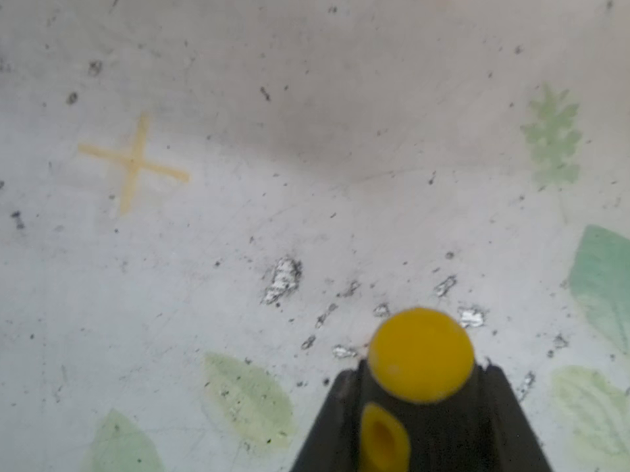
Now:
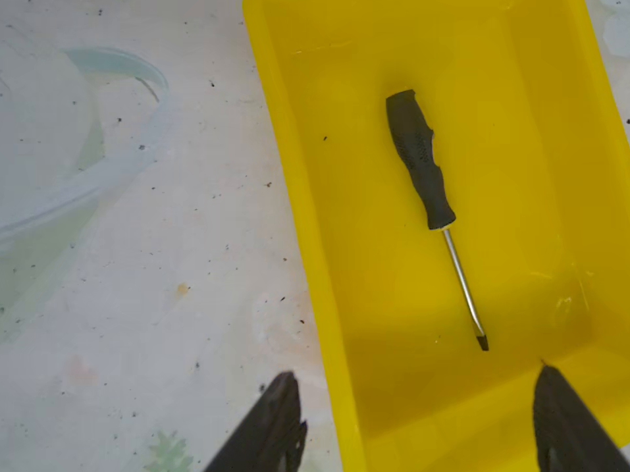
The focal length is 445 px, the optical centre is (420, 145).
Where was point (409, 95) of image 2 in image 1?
out of view
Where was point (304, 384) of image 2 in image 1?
out of view
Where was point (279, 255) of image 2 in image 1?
out of view
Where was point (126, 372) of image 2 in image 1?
out of view
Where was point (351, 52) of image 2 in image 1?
out of view
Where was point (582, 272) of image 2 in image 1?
out of view
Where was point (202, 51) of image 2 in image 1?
out of view
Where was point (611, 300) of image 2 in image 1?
out of view
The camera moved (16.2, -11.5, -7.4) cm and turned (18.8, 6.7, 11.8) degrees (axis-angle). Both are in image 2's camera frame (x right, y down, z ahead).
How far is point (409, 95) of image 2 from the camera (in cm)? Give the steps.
Match in image 1: out of view, so can't triangulate
Estimated depth ≈ 26.4 cm
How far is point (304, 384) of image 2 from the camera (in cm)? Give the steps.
Match in image 1: out of view, so can't triangulate
Estimated depth ≈ 25.1 cm
